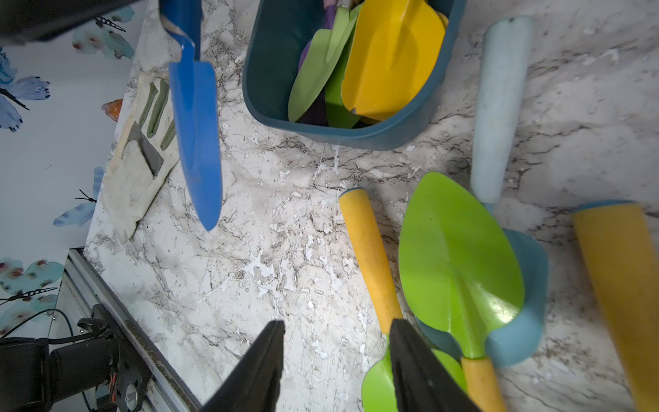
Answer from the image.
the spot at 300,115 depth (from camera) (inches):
8
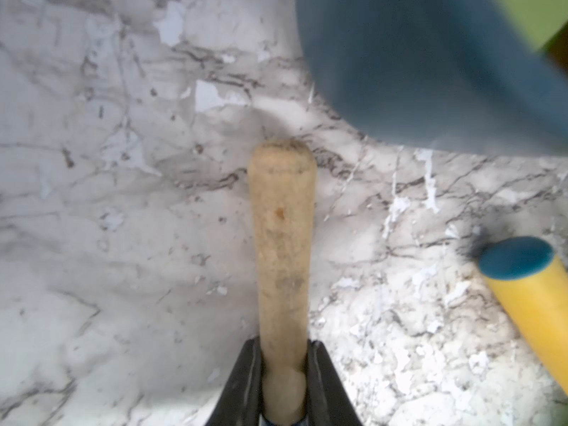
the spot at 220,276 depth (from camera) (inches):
4
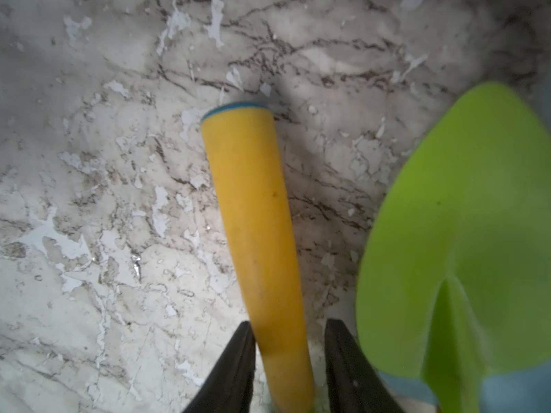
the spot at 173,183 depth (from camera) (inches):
4
